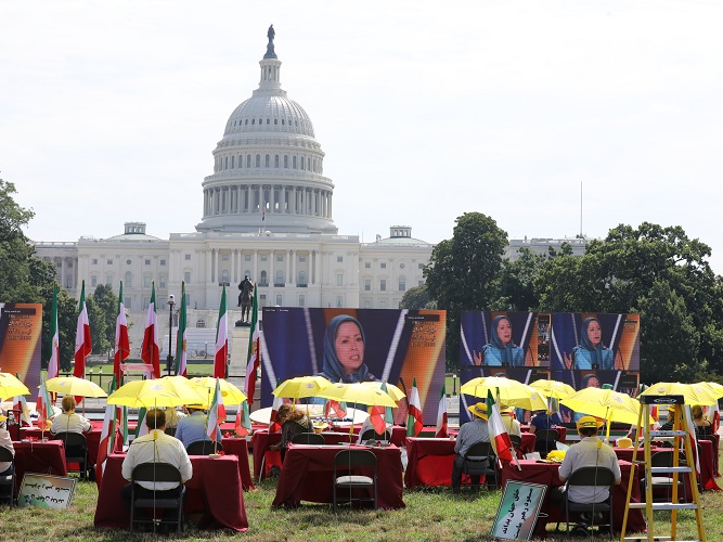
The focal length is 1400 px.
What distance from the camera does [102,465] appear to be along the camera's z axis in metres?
17.7

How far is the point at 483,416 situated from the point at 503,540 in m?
3.91

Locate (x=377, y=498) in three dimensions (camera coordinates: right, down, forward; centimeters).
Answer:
(20, 281, 1734)

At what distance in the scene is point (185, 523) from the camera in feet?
51.5

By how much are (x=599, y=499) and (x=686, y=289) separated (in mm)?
46819

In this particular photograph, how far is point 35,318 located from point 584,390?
65.7ft

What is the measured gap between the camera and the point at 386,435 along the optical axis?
71.9ft

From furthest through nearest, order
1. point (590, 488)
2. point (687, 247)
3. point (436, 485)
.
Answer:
point (687, 247)
point (436, 485)
point (590, 488)

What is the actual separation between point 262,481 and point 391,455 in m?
3.72

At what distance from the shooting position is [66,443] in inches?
791

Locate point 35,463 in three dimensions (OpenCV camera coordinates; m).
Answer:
(-4.19, 2.47, 17.99)

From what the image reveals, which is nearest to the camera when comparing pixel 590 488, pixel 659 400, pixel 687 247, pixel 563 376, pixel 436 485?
pixel 659 400

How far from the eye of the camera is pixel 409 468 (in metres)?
20.0

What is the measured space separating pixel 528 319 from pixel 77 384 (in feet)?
65.7

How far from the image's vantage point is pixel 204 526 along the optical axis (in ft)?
51.4

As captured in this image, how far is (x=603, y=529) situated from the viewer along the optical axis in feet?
52.1

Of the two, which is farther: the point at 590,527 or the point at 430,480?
the point at 430,480

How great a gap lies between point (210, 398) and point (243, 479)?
166cm

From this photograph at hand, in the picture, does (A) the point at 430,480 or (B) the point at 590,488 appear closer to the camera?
(B) the point at 590,488

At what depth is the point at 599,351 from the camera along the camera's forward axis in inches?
1599

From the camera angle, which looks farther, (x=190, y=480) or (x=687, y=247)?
(x=687, y=247)

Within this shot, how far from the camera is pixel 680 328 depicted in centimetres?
5742

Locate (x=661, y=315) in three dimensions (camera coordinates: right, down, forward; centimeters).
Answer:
(1241, 186, 5798)
